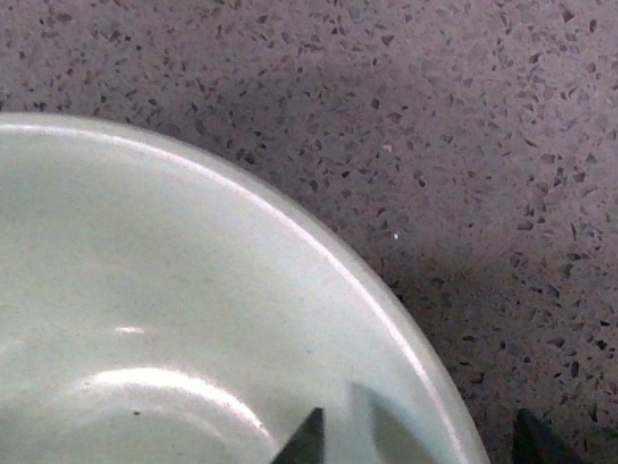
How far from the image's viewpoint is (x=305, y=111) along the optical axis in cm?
13.5

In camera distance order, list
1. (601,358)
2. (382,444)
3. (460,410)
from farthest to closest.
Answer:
(601,358) → (382,444) → (460,410)

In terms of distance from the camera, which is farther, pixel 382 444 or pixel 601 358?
pixel 601 358

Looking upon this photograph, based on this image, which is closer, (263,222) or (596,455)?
(263,222)

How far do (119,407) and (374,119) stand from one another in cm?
7.7

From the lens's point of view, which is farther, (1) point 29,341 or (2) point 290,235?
(1) point 29,341

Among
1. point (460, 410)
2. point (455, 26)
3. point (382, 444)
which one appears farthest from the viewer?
point (455, 26)

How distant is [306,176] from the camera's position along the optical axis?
0.131 meters

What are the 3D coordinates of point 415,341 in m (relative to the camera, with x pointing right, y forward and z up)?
(0.012, 0.070, -0.012)

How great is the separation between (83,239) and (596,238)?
0.093 m

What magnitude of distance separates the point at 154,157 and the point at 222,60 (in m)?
0.068

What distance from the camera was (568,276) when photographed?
11.8 centimetres

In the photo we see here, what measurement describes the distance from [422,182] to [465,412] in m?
0.067

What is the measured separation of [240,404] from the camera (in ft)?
0.388

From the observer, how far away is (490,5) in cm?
13.6

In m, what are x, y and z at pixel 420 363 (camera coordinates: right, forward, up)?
(0.013, 0.069, -0.015)

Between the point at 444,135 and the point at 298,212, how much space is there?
0.064 metres

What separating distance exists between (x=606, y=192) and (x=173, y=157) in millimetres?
87

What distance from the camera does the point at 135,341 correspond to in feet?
0.388

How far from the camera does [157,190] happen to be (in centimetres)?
8.4

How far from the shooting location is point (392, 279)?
123 mm

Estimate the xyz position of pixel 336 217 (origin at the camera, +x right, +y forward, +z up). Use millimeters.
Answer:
(6, 128, 3)

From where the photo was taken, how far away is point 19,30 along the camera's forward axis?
0.492ft
